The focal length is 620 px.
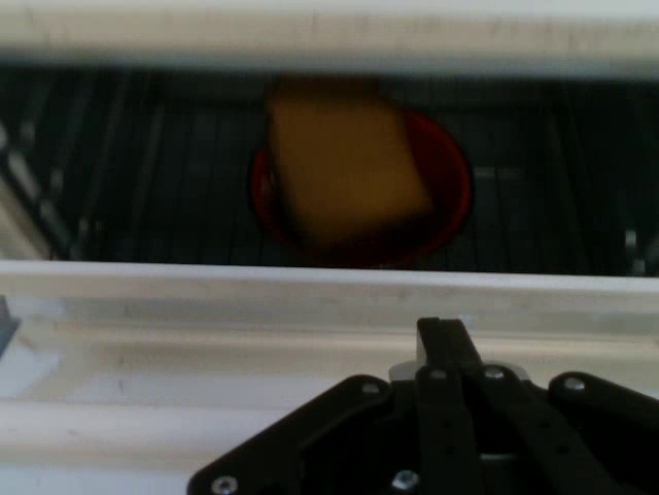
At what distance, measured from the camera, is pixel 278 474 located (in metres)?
0.105

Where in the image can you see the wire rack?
[535,205]

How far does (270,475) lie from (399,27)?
161 mm

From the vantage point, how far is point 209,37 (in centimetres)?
22.0

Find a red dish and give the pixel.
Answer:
(448, 197)

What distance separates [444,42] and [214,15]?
0.080m

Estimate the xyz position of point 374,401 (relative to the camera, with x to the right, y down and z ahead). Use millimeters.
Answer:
(9, 32, 127)

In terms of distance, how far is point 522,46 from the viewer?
21.8 centimetres

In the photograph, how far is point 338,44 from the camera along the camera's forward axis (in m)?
0.220

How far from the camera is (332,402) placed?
0.414 feet

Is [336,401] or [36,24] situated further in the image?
[36,24]

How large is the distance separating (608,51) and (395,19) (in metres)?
0.075

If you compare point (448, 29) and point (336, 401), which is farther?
point (448, 29)

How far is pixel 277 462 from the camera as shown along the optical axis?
0.108m

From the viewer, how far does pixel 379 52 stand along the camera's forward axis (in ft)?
0.727

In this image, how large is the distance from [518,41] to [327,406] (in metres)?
0.153

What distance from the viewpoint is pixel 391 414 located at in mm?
131

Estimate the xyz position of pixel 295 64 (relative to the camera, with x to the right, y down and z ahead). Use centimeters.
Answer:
(-1.3, -6.6, 22.7)
